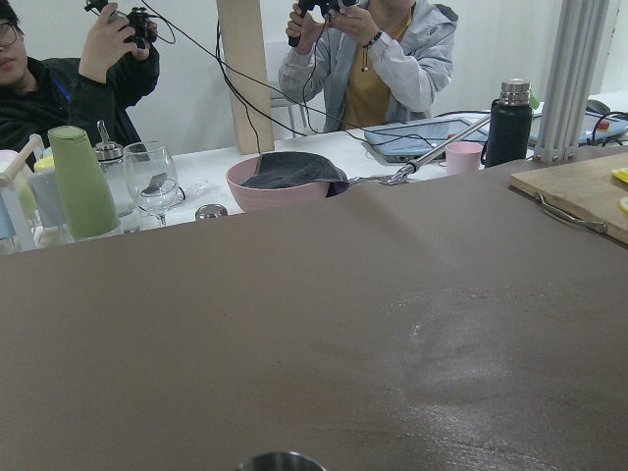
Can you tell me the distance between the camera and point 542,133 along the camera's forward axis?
751 mm

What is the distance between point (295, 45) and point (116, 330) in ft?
3.28

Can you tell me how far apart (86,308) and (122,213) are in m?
0.39

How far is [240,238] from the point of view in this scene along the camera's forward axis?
595 mm

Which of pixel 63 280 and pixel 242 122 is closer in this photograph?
pixel 63 280

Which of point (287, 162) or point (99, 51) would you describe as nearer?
point (287, 162)

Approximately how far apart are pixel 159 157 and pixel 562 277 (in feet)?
1.79

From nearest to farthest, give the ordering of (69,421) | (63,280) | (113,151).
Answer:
(69,421), (63,280), (113,151)

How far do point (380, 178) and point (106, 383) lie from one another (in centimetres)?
65.7

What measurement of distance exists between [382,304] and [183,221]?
529 mm

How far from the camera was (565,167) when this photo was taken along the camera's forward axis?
709 millimetres

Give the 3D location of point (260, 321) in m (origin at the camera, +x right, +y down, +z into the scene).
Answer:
(-0.053, 0.081, 0.444)

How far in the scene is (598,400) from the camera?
1.112ft

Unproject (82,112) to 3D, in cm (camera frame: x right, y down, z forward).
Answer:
(-52.9, -28.8, 104.1)

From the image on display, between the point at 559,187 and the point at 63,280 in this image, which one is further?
the point at 559,187

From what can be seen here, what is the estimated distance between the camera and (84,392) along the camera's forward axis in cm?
37.5

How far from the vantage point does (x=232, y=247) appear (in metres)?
0.57

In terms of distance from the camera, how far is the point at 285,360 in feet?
1.30

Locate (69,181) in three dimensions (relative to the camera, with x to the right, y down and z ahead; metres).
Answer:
(-0.337, -0.078, 0.625)

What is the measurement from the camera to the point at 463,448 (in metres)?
0.31

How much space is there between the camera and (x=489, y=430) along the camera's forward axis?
12.68 inches

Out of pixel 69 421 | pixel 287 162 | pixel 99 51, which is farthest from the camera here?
pixel 99 51

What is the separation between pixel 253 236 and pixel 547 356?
36.4 centimetres
